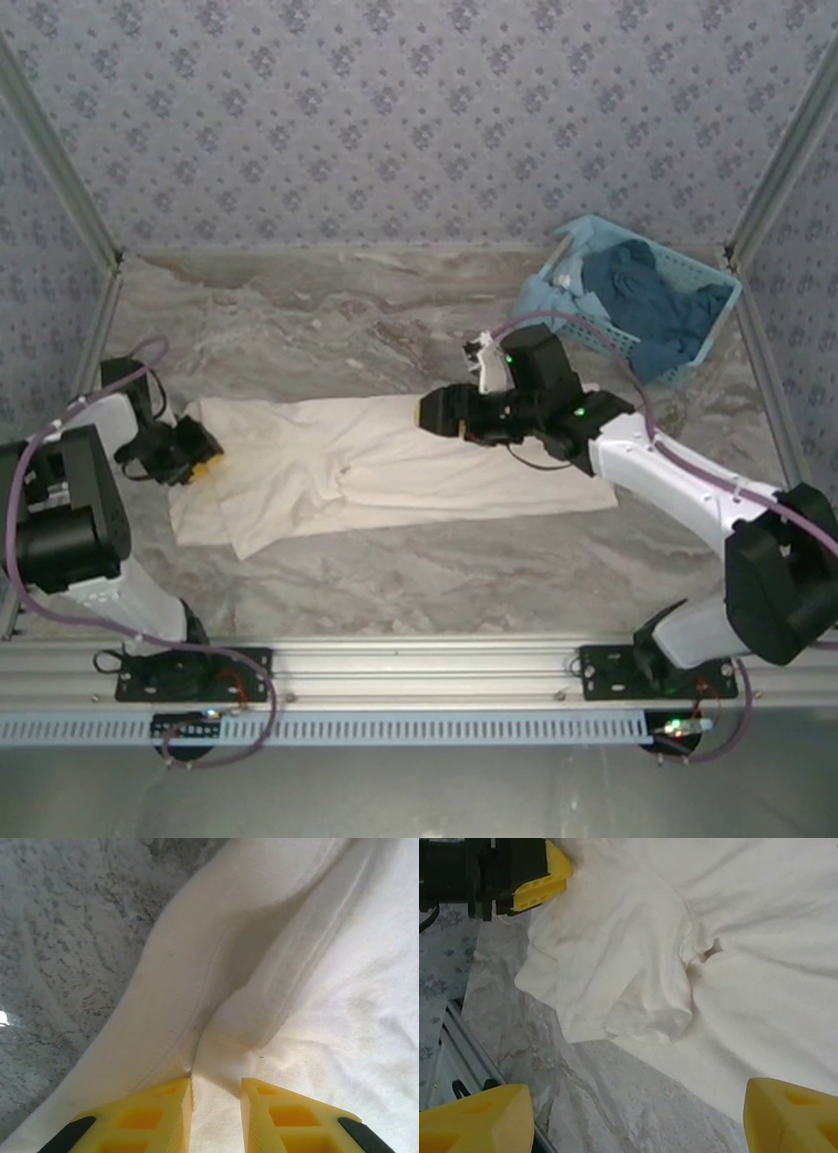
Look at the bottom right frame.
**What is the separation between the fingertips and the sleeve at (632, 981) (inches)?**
about 10.4 in

